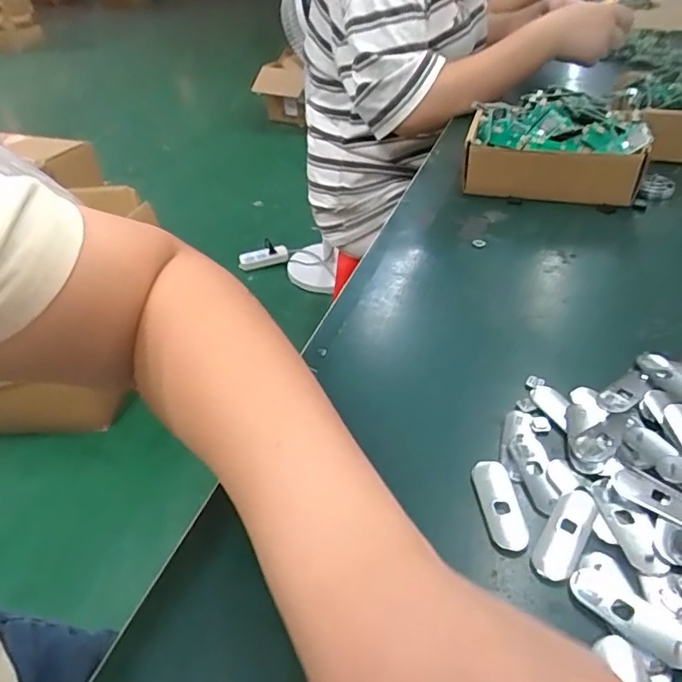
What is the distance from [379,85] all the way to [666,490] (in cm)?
62.2

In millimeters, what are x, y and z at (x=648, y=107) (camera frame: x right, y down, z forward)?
(332, -253, 573)

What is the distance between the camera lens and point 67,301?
0.762 feet

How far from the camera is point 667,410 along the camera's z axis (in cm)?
29.3

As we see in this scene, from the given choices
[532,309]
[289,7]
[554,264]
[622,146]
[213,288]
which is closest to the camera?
[213,288]

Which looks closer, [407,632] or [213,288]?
[407,632]

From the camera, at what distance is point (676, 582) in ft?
0.751

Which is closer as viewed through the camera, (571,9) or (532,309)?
(532,309)

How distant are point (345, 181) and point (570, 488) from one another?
2.352 feet

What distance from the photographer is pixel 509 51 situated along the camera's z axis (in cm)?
71.7

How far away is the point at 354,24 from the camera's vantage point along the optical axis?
70.4cm

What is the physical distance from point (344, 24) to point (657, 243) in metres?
0.511

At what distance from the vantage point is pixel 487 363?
431 mm

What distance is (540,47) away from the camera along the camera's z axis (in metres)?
0.716

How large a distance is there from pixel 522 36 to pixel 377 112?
0.212m

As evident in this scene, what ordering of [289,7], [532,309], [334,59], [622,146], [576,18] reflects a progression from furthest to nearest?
[289,7] → [334,59] → [576,18] → [622,146] → [532,309]

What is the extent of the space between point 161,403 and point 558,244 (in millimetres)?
368

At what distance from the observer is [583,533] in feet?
0.827

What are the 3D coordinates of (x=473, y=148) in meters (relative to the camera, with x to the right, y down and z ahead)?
(0.130, -0.189, 0.521)

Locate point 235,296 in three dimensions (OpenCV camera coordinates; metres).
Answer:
(-0.054, -0.023, 0.274)

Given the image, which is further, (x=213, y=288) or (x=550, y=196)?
(x=550, y=196)

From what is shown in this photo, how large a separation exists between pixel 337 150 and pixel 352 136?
0.134 ft

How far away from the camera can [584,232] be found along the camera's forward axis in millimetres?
481
